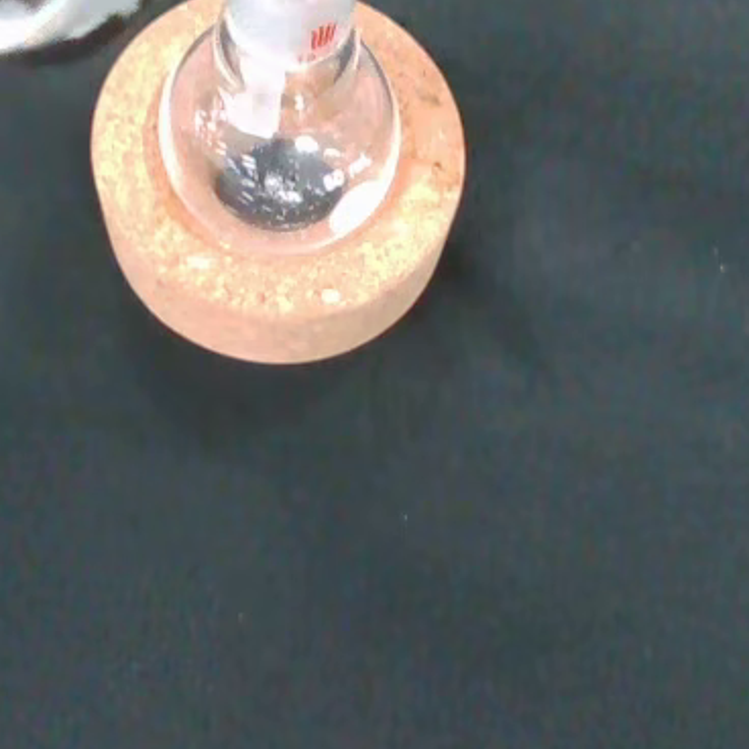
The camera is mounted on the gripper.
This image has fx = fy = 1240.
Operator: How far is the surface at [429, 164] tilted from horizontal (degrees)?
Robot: 12
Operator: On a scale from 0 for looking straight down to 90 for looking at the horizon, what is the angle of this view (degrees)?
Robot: 20
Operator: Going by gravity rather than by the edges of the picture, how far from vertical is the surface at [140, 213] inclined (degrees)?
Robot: 71
